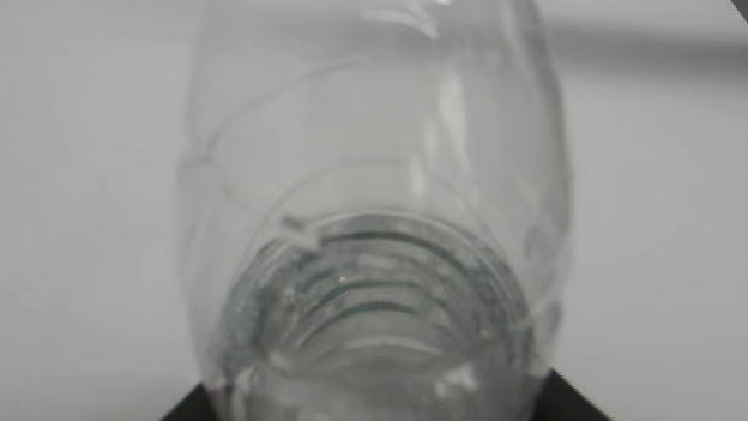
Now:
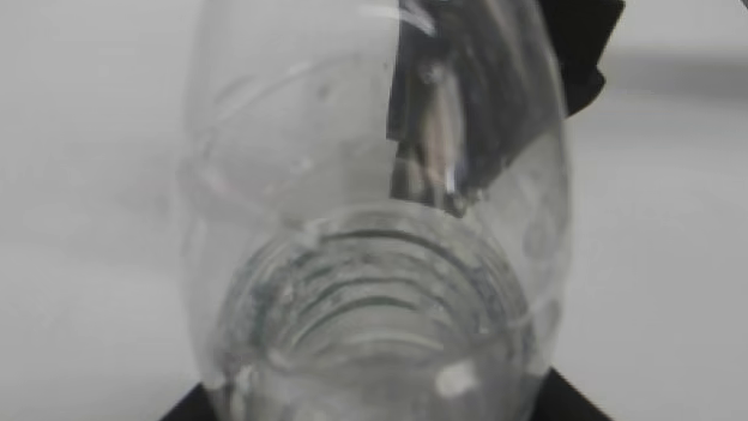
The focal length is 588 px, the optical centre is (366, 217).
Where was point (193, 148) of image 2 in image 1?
[190, 153]
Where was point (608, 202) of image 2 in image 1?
[605, 203]
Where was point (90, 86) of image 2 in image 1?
[86, 92]
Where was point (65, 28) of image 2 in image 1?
[60, 34]
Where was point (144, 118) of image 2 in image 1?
[141, 123]
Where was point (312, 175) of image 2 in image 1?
[309, 179]
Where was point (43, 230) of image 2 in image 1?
[41, 237]
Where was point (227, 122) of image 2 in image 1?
[224, 127]
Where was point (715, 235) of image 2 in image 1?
[711, 236]
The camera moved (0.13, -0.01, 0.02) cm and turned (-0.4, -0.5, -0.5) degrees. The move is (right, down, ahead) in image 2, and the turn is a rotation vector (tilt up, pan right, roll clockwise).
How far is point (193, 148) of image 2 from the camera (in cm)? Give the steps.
Match in image 1: (190, 153)
Lens distortion: small
Corrected for the turn = (190, 153) rotated by (0.4, 0.5, 0.5) degrees = (196, 148)
Disparity in x = 196 − 193 = 3 px, too small to triangulate
Depth by eye ≈ 28.5 cm
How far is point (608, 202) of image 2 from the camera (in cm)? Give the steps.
Match in image 1: (605, 203)
Lens distortion: small
Corrected for the turn = (605, 203) rotated by (0.4, 0.5, 0.5) degrees = (611, 201)
Disparity in x = 611 − 608 = 3 px, too small to triangulate
Depth by eye ≈ 24.5 cm
